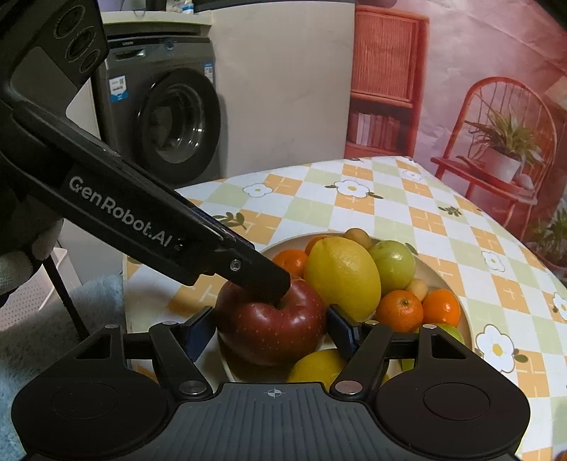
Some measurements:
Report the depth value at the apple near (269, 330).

4.5 inches

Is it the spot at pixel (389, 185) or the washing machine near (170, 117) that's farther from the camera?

The washing machine near (170, 117)

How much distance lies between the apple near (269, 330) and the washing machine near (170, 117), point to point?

44.9 inches

